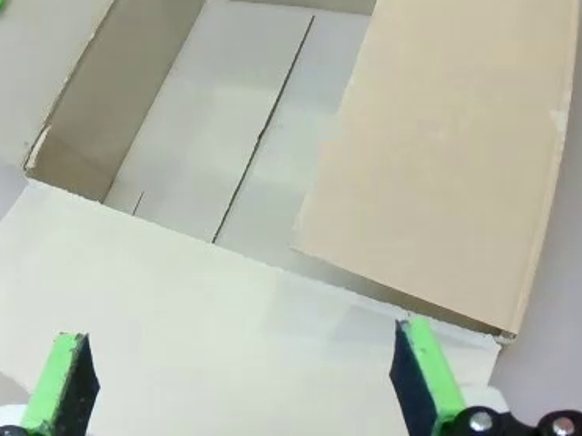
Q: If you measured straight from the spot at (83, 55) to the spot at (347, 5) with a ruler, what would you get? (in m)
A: Approx. 0.228 meters.
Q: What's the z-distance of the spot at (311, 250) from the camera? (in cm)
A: Approx. 26.7 centimeters.
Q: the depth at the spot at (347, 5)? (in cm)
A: Approx. 46.7 centimeters.
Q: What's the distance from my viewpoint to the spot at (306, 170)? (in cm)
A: Approx. 43.7 centimeters.
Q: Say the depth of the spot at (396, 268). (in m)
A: Approx. 0.266 meters.
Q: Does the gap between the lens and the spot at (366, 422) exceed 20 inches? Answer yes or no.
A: No.
